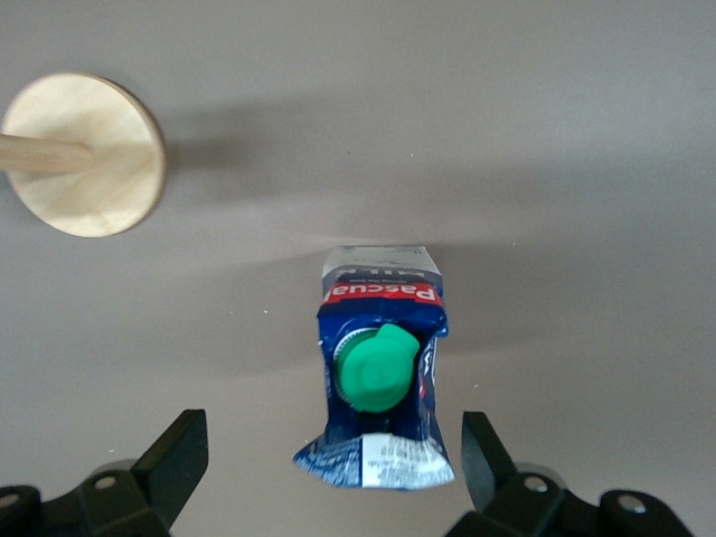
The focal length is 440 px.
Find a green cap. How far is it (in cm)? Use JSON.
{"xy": [374, 364], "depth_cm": 16.5}
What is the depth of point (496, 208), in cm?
34.2
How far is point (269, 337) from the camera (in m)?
0.368
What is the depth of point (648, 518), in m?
0.090
